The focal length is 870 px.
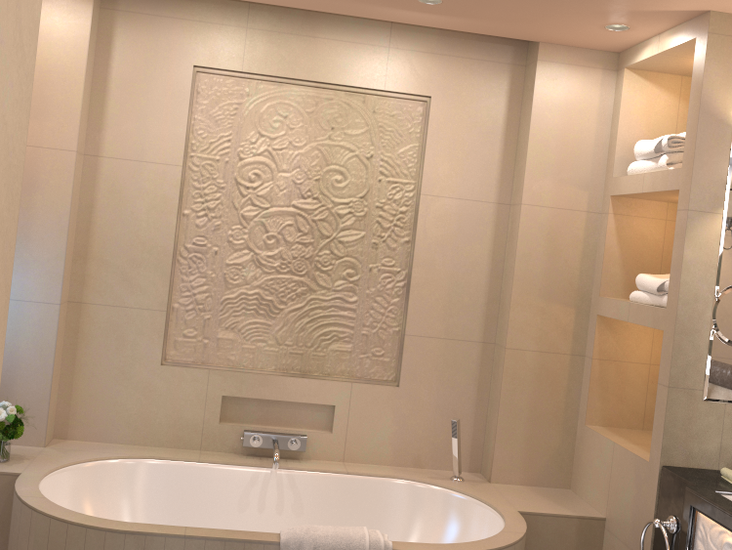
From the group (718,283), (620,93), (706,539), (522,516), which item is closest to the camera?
(706,539)

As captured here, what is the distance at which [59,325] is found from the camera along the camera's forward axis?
3599 mm

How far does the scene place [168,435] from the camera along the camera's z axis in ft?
12.5

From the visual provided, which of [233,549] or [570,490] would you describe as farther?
[570,490]

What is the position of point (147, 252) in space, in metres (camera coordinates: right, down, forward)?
(-0.96, -0.10, 3.76)

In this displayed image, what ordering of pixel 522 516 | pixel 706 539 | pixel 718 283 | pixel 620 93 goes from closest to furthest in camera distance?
1. pixel 706 539
2. pixel 718 283
3. pixel 522 516
4. pixel 620 93

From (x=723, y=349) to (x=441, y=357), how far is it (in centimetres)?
124

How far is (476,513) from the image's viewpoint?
3.61m

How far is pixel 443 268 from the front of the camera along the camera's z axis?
3955 millimetres

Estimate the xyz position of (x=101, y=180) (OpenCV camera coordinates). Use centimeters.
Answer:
(-115, -41, 372)

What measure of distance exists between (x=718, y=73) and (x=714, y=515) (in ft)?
5.02

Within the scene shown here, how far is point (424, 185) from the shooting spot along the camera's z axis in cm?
392

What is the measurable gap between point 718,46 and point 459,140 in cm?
119

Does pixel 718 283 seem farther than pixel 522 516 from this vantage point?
No

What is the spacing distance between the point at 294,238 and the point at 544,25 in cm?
140

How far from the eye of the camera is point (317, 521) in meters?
3.70

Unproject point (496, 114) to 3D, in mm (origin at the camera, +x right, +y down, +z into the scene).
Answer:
(595, -733, 3951)

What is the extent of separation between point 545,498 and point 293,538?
1342 millimetres

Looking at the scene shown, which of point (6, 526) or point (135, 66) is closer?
point (6, 526)

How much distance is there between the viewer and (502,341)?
12.8 ft

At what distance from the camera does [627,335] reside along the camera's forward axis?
3855mm

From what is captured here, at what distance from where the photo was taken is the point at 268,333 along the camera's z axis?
3.88 metres

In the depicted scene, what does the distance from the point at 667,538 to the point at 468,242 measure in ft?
5.03
